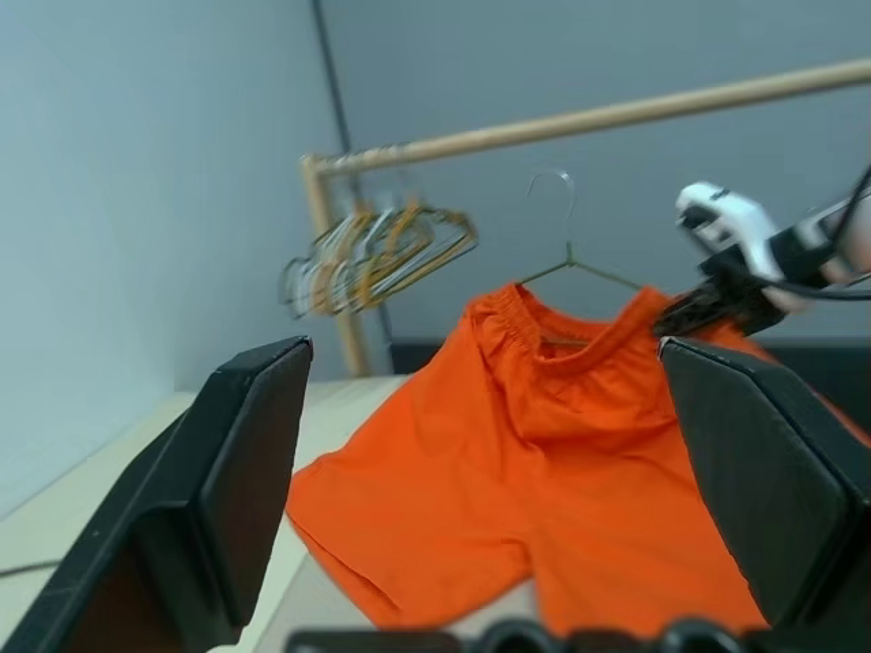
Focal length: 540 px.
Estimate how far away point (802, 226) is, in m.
0.359
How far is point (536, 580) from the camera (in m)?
0.358
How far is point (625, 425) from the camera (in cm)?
42.7
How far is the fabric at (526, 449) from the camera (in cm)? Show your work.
Physical span ≈ 23.2 cm
Edge pixels: (525, 576), (529, 293)
Apparent span = sqrt((529 - 525)^2 + (576 - 293)^2) = 283 px
Depth = focal length * physical span / apparent span = 540 * 23.2 / 283 = 44.3 cm
